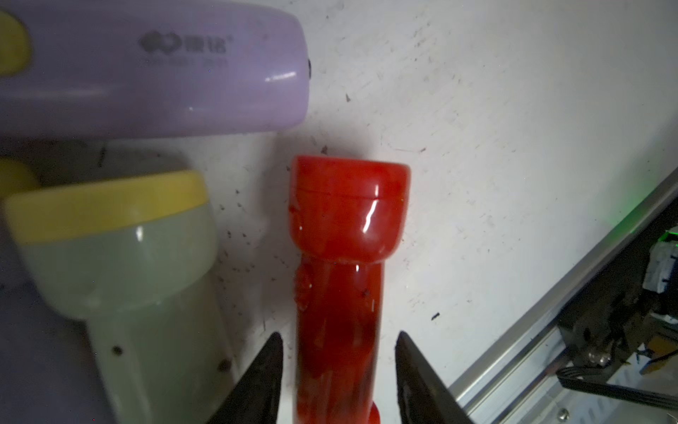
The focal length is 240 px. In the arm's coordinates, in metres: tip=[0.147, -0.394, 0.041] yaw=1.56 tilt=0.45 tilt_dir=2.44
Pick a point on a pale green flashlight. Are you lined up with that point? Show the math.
Pale green flashlight: at (120, 264)
Where the gripper would land: (337, 341)
Offset right in the picture ≈ -0.060 m
Offset up in the picture ≈ 0.042 m
Picture right, in the arm's axes = (cos(yaw), sin(yaw)) = (cos(1.56), sin(1.56)) = (0.011, 1.000)
Picture up, in the arm's axes = (-sin(yaw), cos(yaw)) = (-1.000, 0.011)
Move = offset right × picture right + offset up × picture up = -0.060 × (0.011, 1.000) + 0.042 × (-1.000, 0.011) = (-0.043, -0.060) m
Goal = tip + move = (0.147, -0.394) + (-0.043, -0.060) = (0.104, -0.454) m
Length of the move = √((-0.043)² + (-0.060)²) = 0.074 m
Lined up (within 0.02 m)? 0.074 ≥ 0.02, so no
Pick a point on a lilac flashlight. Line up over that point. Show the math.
Lilac flashlight: at (154, 69)
Where the gripper would land: (337, 341)
Offset right in the picture ≈ -0.051 m
Offset up in the picture ≈ 0.087 m
Picture right, in the arm's axes = (cos(yaw), sin(yaw)) = (cos(1.56), sin(1.56)) = (0.011, 1.000)
Picture up, in the arm's axes = (-sin(yaw), cos(yaw)) = (-1.000, 0.011)
Move = offset right × picture right + offset up × picture up = -0.051 × (0.011, 1.000) + 0.087 × (-1.000, 0.011) = (-0.088, -0.050) m
Goal = tip + move = (0.147, -0.394) + (-0.088, -0.050) = (0.059, -0.444) m
Length of the move = √((-0.088)² + (-0.050)²) = 0.101 m
Lined up already (within 0.02 m)? 0.101 ≥ 0.02, so no
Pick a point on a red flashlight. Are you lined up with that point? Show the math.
Red flashlight: at (348, 219)
Where the gripper would land: (337, 341)
Offset right in the picture ≈ -0.002 m
Offset up in the picture ≈ 0.050 m
Picture right, in the arm's axes = (cos(yaw), sin(yaw)) = (cos(1.56), sin(1.56)) = (0.011, 1.000)
Picture up, in the arm's axes = (-sin(yaw), cos(yaw)) = (-1.000, 0.011)
Move = offset right × picture right + offset up × picture up = -0.002 × (0.011, 1.000) + 0.050 × (-1.000, 0.011) = (-0.050, -0.001) m
Goal = tip + move = (0.147, -0.394) + (-0.050, -0.001) = (0.097, -0.395) m
Length of the move = √((-0.050)² + (-0.001)²) = 0.050 m
Lined up (within 0.02 m)? 0.050 ≥ 0.02, so no
